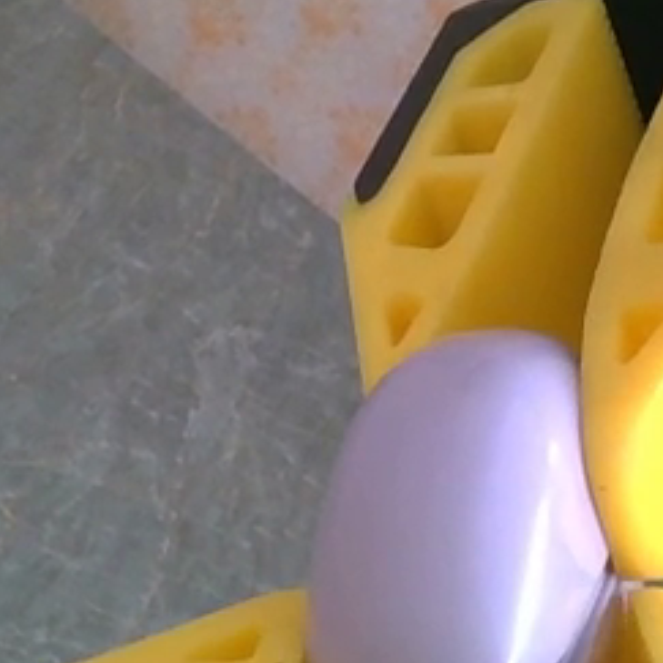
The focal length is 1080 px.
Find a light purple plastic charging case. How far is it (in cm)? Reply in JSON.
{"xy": [465, 598], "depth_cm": 7.3}
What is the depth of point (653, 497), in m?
0.088
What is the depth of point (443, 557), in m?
0.074
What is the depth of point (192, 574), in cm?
46.7
